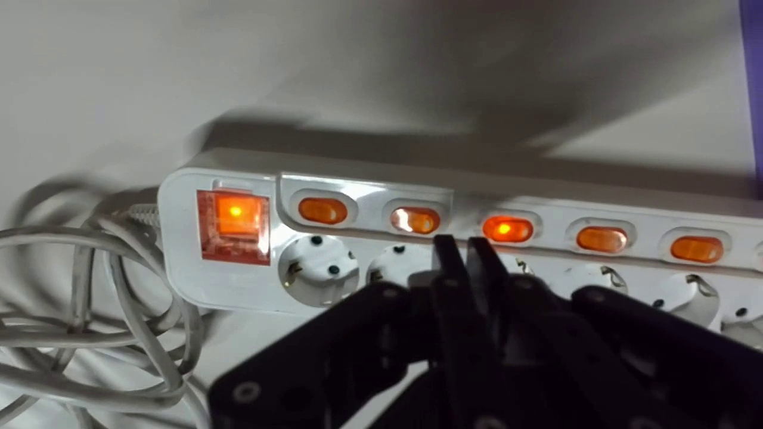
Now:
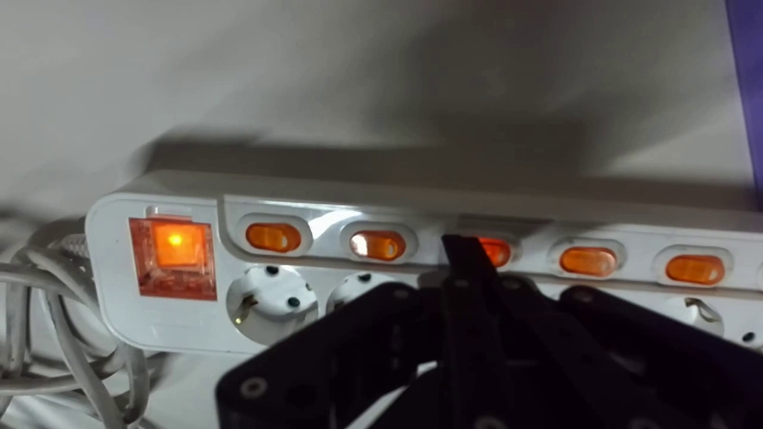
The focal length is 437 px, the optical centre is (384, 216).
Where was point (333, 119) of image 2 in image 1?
[375, 106]
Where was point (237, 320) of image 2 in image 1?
[286, 284]
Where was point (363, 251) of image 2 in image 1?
[402, 225]
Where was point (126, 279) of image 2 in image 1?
[190, 244]
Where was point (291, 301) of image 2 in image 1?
[331, 269]
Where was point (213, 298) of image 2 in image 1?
[267, 263]
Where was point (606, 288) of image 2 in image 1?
[616, 264]
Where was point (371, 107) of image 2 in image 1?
[409, 96]
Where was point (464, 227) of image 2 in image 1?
[493, 207]
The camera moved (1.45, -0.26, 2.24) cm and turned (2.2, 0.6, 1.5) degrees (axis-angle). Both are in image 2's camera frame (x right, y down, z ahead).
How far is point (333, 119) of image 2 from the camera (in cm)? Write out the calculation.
In image 1: (375, 106)
Lens distortion: small
With the camera's turn undone = (375, 106) rotated by (-2.2, -0.6, -1.5) degrees = (368, 124)
Disparity in x = 368 - 333 = 35 px
Pixels from centre = 368 - 384 = -16 px
Depth = (focal length · move right - pixels from centre · move ahead) / disparity = (437 · 1.45 - (-16) · 2.24) / 35 = (633.65 - (-35.84)) / 35 = 669.49 / 35 = 19.1 cm
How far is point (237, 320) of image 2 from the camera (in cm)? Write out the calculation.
In image 1: (286, 284)
Lens distortion: small
With the camera's turn undone = (286, 284) rotated by (-2.2, -0.6, -1.5) degrees = (283, 304)
Disparity in x = 283 - 237 = 46 px
Pixels from centre = 283 - 384 = -101 px
Depth = (focal length · move right - pixels from centre · move ahead) / disparity = (437 · 1.45 - (-101) · 2.24) / 46 = (633.65 - (-226.24)) / 46 = 859.89 / 46 = 18.7 cm
